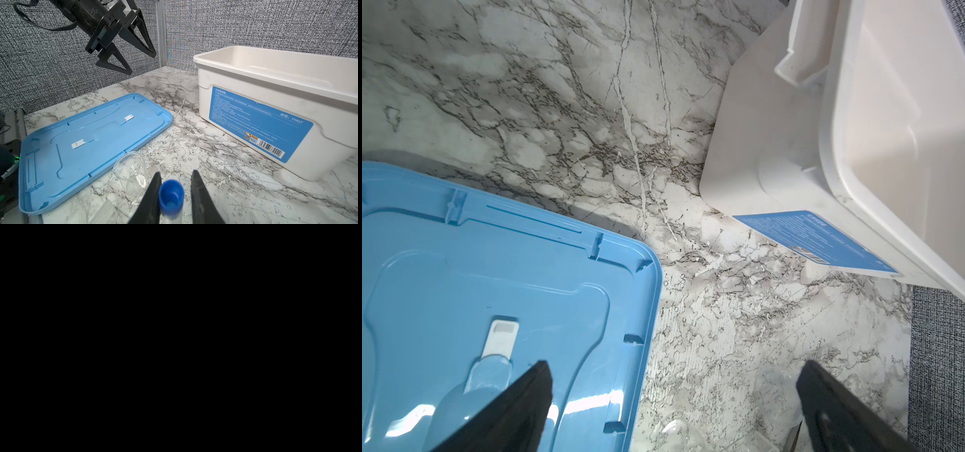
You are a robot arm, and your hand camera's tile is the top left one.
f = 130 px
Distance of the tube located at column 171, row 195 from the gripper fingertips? 1.8 cm
